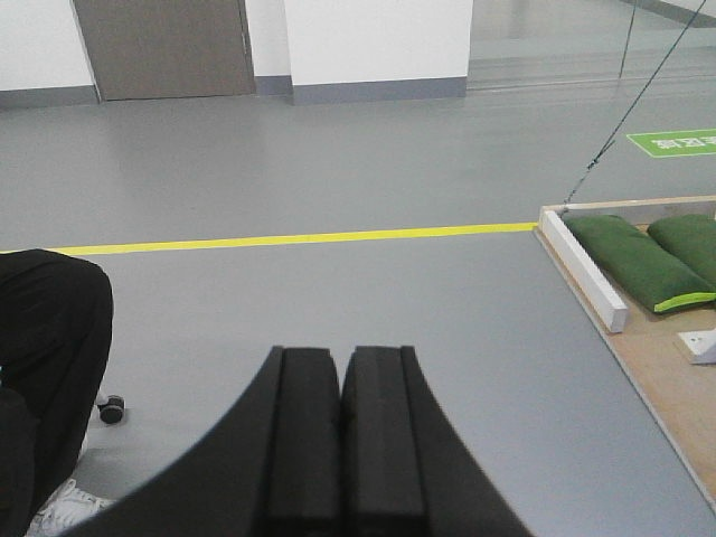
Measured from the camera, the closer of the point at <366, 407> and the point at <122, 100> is the point at <366, 407>.
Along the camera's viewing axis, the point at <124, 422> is 127cm out.
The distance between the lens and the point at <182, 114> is 312cm.
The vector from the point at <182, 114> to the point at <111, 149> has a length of 52cm.
